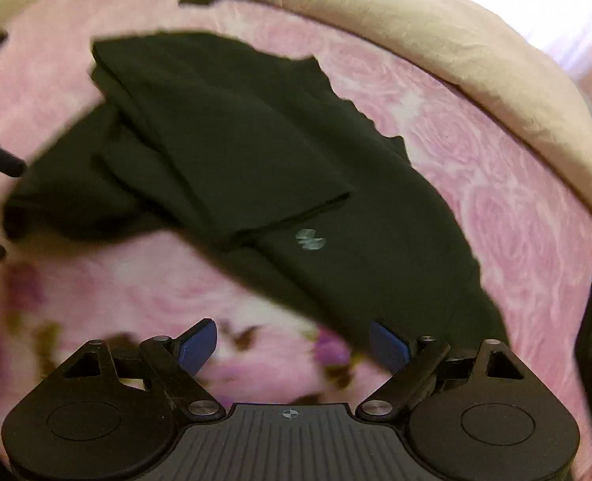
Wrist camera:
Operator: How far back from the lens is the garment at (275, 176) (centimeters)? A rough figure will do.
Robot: 24 centimeters
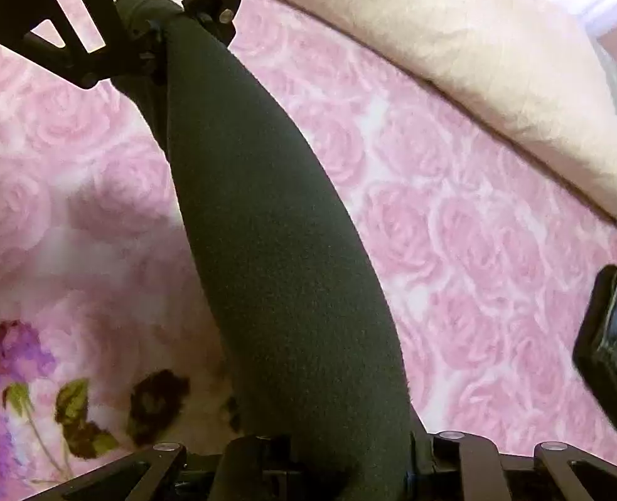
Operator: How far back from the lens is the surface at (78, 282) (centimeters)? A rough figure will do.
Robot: 33 centimeters
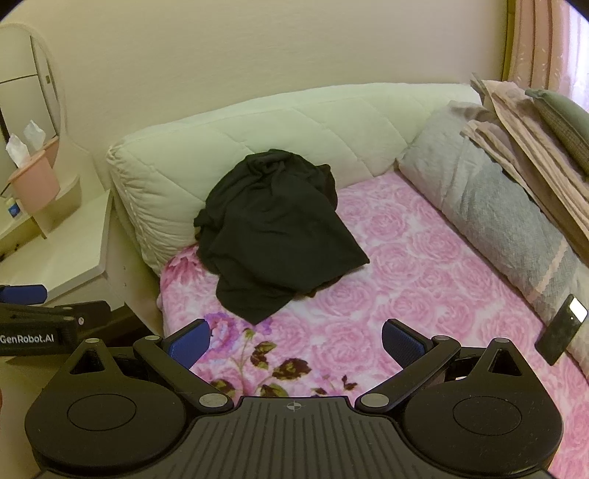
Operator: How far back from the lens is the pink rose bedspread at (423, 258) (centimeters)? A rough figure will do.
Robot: 52 centimeters
